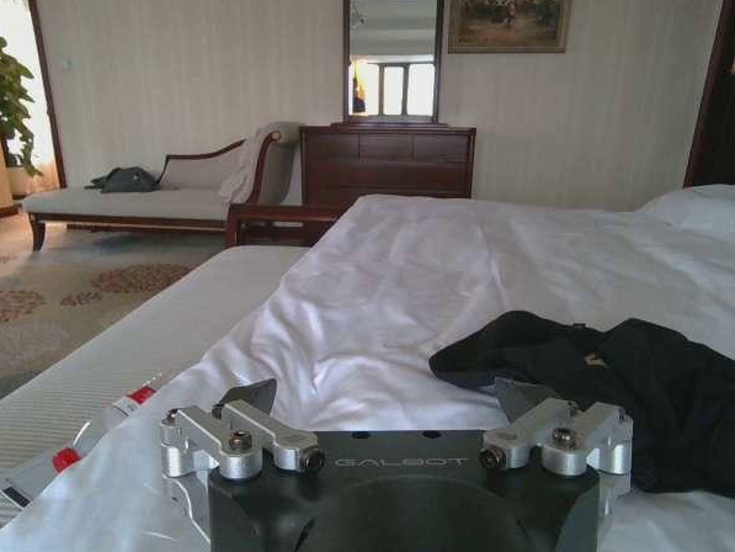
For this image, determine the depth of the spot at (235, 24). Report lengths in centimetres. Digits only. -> 346.1
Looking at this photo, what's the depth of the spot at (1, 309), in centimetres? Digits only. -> 232.3
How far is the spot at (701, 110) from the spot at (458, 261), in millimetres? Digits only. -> 3193
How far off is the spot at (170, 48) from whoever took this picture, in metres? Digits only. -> 3.554
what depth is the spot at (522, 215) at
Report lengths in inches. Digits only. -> 58.2
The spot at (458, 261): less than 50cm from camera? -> Nope.
